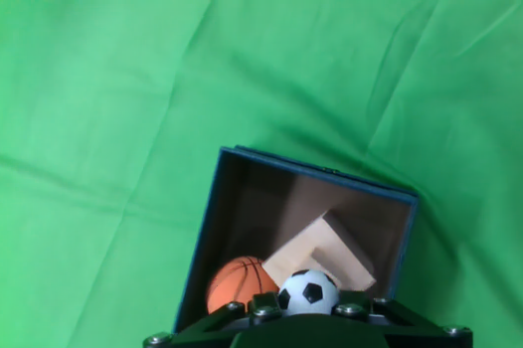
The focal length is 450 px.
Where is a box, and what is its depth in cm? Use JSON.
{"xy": [274, 192], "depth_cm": 38.8}
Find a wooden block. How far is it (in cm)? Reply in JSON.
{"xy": [323, 249], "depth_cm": 32.3}
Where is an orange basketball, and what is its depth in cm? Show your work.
Pixel: (241, 281)
Endpoints: (207, 296), (263, 271)
Apparent span = sqrt((263 - 207)^2 + (296 - 271)^2) = 61 px
Physical span: about 4.7 cm
Depth = focal length * physical span / apparent span = 450 * 4.7 / 61 = 34.7 cm
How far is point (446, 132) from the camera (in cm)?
37.6
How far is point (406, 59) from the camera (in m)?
0.378
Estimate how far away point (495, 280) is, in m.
0.373
